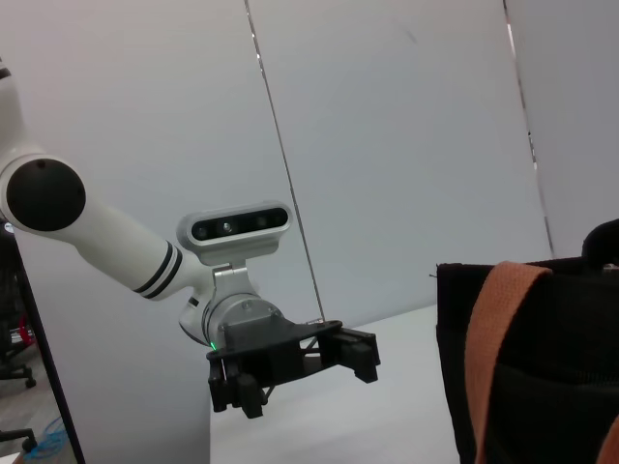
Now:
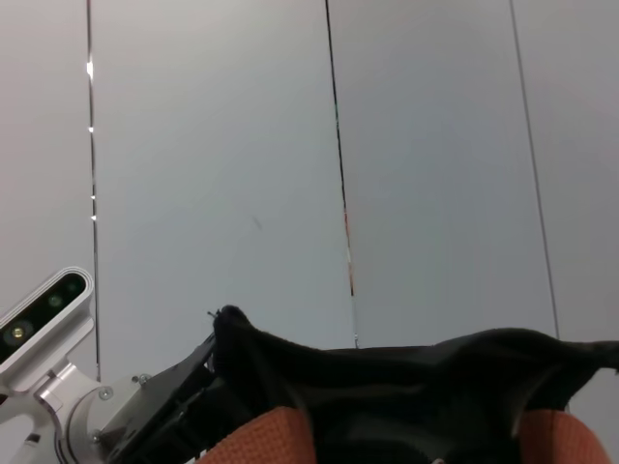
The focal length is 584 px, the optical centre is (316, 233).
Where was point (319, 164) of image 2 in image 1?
out of view
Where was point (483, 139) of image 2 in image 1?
out of view
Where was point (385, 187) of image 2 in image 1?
out of view
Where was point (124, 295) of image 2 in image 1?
[303, 132]
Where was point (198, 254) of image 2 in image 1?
[362, 81]
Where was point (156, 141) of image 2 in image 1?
out of view
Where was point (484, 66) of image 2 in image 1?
out of view
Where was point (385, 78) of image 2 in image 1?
out of view
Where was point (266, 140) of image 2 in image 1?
out of view
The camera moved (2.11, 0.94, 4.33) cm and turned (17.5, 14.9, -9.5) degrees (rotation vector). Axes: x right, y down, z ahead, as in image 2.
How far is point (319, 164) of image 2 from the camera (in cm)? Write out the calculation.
Same point in image 1: out of view, so can't triangulate
Depth ≈ 93.5 cm
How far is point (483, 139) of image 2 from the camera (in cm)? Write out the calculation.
Same point in image 1: out of view, so can't triangulate
Depth ≈ 74.8 cm
